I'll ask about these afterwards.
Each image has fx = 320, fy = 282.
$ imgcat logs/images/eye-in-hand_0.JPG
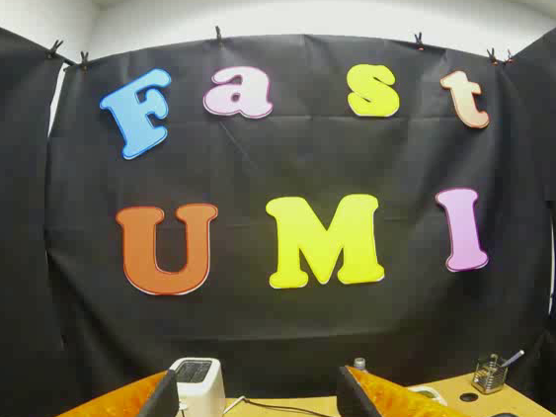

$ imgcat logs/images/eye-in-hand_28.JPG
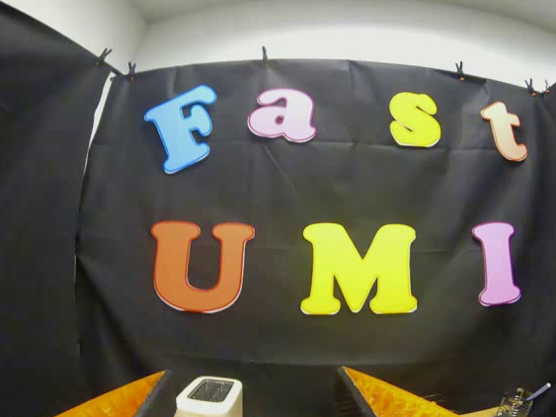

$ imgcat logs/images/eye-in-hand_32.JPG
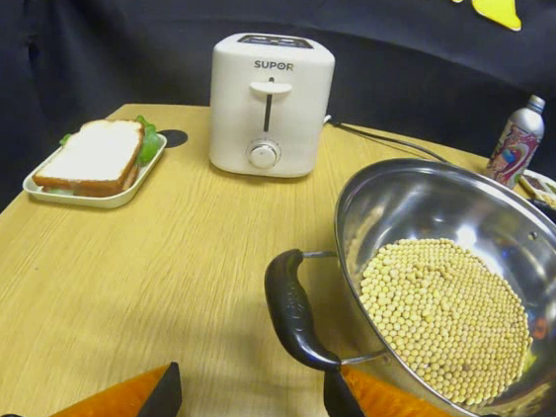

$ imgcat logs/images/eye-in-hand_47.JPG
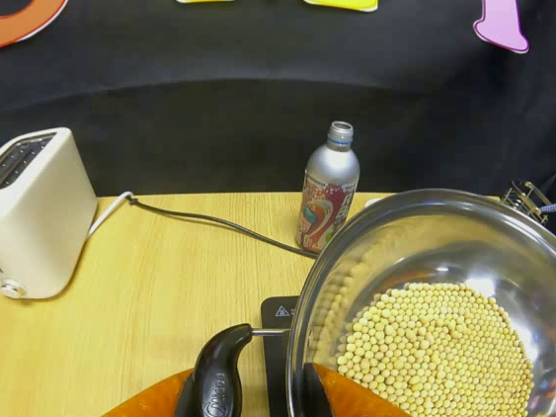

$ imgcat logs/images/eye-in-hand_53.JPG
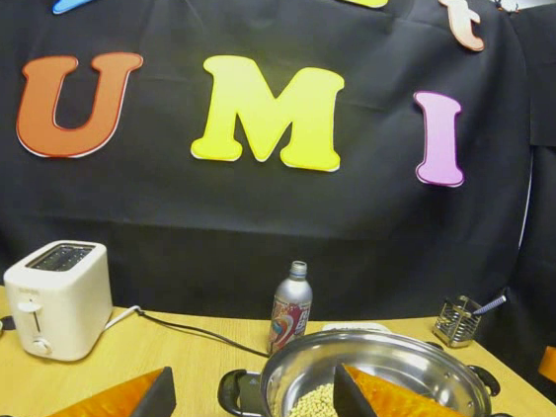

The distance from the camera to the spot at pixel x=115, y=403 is 8.6 centimeters.
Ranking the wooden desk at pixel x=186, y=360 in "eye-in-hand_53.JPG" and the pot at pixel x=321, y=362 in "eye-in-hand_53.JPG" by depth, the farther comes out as the wooden desk.
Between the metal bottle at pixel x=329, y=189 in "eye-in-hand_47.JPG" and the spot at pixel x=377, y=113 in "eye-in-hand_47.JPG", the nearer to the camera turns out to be the metal bottle at pixel x=329, y=189 in "eye-in-hand_47.JPG".
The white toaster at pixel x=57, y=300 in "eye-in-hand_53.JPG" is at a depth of 33.0 centimeters.
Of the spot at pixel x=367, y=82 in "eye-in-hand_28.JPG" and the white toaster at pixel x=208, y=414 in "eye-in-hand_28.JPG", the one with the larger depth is the spot at pixel x=367, y=82 in "eye-in-hand_28.JPG".
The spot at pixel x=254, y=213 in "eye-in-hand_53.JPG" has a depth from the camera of 70.2 centimeters.
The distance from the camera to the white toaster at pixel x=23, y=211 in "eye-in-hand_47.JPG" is 24.5 centimeters.
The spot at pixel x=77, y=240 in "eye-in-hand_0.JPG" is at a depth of 84.5 centimeters.
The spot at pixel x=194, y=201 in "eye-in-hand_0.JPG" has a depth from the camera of 91.3 centimeters.
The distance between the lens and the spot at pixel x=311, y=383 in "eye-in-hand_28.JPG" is 74.9 centimeters.
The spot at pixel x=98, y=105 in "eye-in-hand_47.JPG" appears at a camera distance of 46.2 centimeters.
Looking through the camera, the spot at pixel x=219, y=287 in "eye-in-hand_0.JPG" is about 86.1 centimeters away.
